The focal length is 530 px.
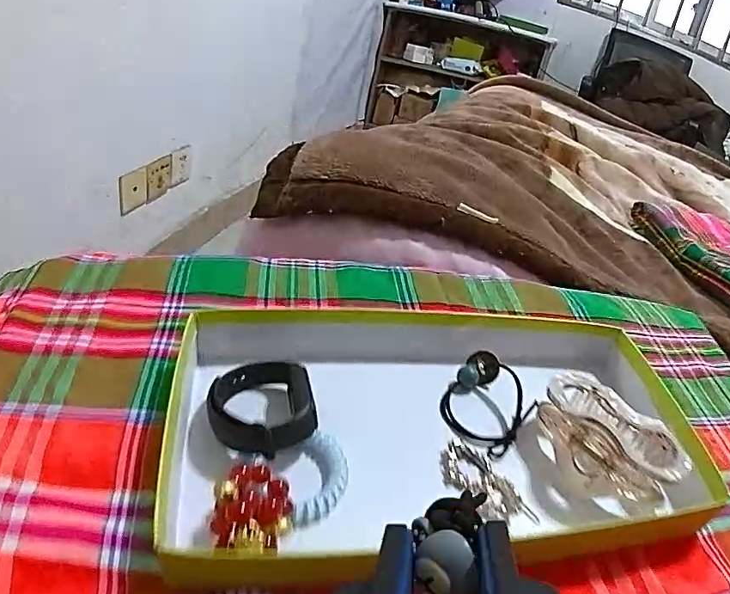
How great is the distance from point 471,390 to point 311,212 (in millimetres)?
270

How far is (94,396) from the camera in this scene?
0.863 feet

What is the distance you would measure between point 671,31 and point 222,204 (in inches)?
87.90

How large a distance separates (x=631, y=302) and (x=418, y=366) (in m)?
0.244

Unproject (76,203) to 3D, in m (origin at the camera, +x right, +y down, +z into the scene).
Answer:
(-0.574, -0.210, 0.934)

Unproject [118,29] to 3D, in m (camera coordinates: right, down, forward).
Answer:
(-0.491, -0.542, 0.863)

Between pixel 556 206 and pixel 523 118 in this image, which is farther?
pixel 523 118

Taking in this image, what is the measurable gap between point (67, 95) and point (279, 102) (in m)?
0.854

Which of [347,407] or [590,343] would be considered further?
[590,343]

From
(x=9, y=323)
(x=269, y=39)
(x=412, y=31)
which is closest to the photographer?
(x=9, y=323)

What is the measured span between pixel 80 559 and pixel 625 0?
282.8cm

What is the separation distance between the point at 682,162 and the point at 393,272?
1.445 metres

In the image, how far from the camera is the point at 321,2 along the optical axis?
1.577m

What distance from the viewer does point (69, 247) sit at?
945 mm

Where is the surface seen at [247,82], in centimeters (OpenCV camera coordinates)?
(-34.0, -61.4, 138.7)

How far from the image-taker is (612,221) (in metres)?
0.708

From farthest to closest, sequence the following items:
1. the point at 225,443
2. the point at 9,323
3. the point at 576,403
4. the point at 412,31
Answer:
the point at 412,31
the point at 9,323
the point at 576,403
the point at 225,443

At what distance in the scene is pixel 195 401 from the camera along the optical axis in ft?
0.886

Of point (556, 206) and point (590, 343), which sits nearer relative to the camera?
point (590, 343)

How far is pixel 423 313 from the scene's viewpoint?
12.26 inches

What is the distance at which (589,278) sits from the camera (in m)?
0.500

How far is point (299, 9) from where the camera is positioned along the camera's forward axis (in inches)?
57.93

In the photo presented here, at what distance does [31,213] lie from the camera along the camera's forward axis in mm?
821
